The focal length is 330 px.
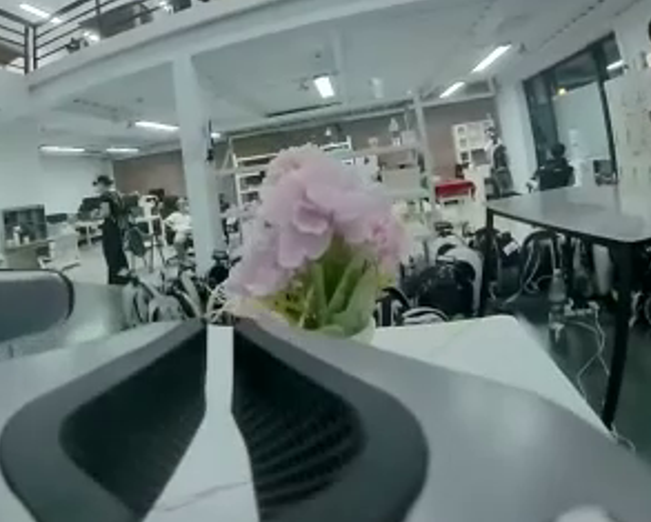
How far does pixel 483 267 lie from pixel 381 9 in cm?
218.0

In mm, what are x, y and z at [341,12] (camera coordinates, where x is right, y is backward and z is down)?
(247, -2367, -2050)

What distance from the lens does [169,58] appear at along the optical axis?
255.1 centimetres

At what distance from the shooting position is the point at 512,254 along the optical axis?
90.46 inches

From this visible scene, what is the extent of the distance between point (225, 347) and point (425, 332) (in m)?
0.371

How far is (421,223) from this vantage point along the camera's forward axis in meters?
3.293

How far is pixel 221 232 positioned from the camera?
3.042m

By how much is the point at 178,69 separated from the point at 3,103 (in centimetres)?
259.5

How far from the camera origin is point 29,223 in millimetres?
3994

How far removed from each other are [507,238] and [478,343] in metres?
2.025

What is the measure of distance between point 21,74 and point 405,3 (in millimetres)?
4571

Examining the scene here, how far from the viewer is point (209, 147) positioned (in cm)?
282.2

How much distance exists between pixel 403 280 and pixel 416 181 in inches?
32.88

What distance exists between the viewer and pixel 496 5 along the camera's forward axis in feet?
9.303

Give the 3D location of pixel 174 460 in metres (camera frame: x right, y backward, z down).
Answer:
(-0.047, -0.108, 0.072)

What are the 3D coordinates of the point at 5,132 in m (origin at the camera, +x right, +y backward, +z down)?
(-4.921, -3.405, -1.705)

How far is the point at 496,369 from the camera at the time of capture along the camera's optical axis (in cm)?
51.6

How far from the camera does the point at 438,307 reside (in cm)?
198.0
